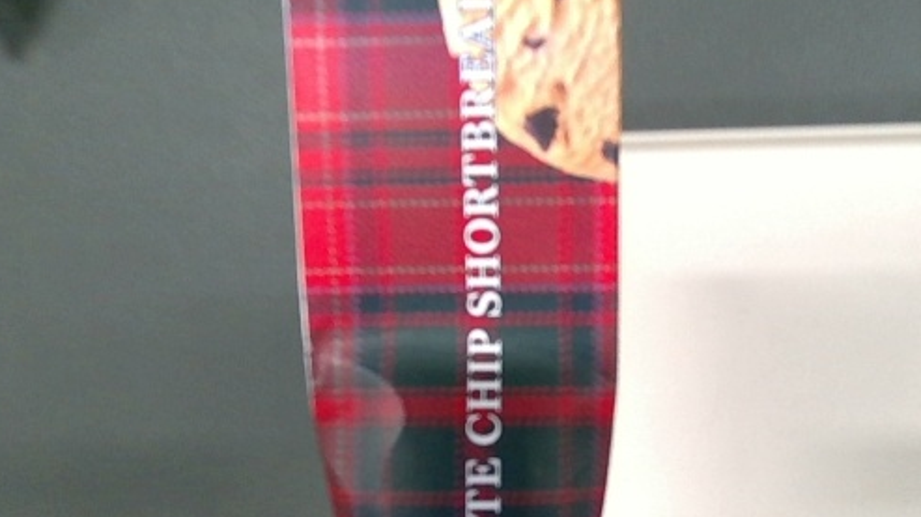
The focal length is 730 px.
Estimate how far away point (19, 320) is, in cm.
41.7
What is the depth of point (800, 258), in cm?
37.5
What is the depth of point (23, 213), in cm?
40.6
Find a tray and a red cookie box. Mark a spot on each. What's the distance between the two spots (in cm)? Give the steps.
Tray: at (882, 394), depth ~ 38.1 cm
Red cookie box: at (464, 359), depth ~ 9.3 cm
Offset across the image ~ 18.7 cm
Depth offset = 38.1 - 9.3 = 28.8 cm
Total distance = sqrt(offset across the image**2 + depth offset**2) = sqrt(18.7**2 + 28.8**2) = 34.3 cm
